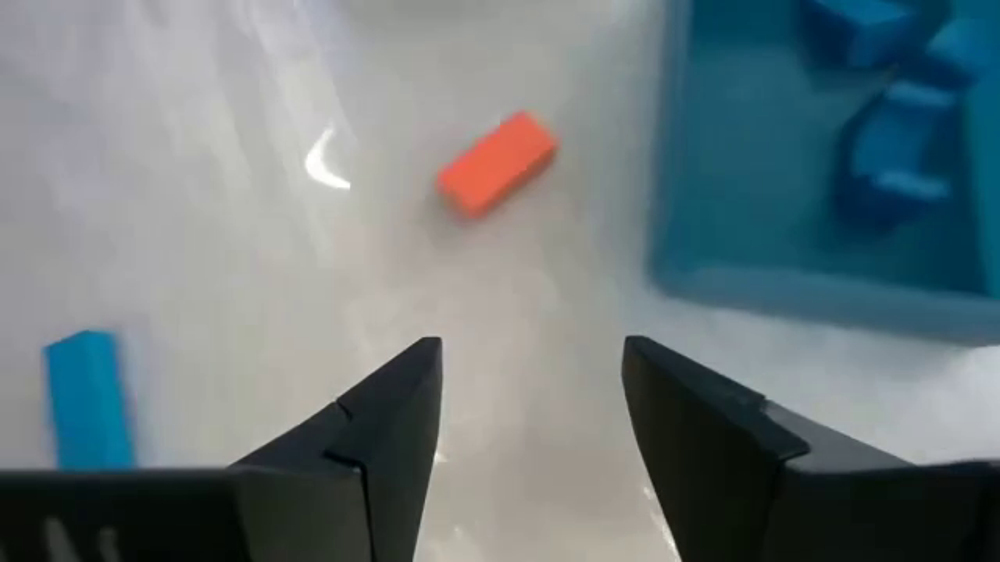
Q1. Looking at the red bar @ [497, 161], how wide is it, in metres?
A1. 0.030 m

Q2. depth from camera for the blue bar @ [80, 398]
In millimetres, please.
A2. 220 mm

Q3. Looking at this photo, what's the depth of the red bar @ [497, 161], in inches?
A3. 10.1 in

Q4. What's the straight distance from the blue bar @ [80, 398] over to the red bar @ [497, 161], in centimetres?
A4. 21.7 cm

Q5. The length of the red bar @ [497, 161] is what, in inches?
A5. 2.4 in

